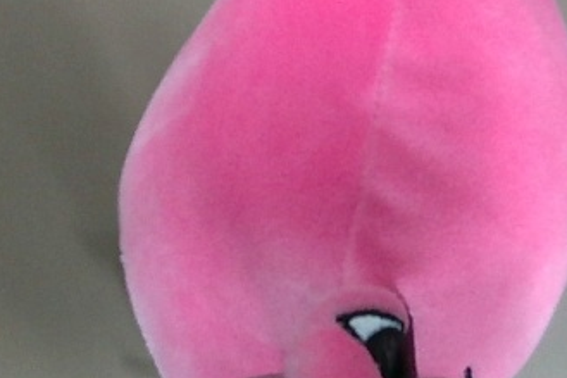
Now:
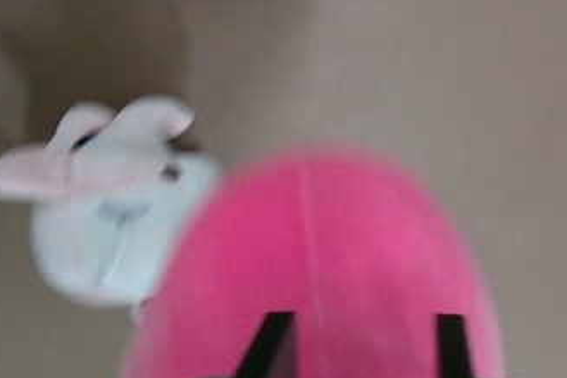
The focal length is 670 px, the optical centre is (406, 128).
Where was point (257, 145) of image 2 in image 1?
hidden
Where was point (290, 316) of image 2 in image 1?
on the gripper
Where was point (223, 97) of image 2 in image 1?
hidden
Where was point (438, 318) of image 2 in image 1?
on the gripper
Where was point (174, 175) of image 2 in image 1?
out of view
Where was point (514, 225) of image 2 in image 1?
out of view
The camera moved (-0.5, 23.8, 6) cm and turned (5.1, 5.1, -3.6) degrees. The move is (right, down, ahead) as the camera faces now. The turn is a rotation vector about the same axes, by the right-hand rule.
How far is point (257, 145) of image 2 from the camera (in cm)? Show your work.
Same point in image 1: hidden, so can't triangulate
Estimated depth ≈ 55.8 cm
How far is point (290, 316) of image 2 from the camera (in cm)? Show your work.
Same point in image 1: it moves with the camera, so can't triangulate
Estimated depth ≈ 15.9 cm
